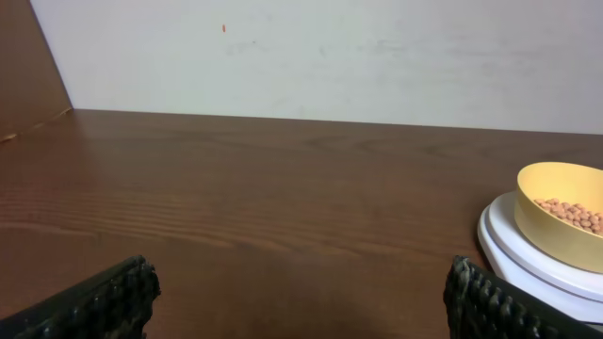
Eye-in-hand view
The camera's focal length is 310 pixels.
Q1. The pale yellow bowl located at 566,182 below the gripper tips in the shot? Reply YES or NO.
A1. NO

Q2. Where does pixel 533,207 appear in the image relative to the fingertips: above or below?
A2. above

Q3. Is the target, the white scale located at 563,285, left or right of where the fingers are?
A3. right

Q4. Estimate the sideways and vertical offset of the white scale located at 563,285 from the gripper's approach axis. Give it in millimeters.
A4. right by 216 millimeters, down by 125 millimeters

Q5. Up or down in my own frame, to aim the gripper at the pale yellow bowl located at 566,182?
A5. down

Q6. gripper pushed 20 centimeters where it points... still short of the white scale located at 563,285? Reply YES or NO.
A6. NO

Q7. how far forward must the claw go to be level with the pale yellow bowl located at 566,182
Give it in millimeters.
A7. 208 millimeters

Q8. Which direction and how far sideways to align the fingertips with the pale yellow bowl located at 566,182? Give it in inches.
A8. right by 10.8 inches

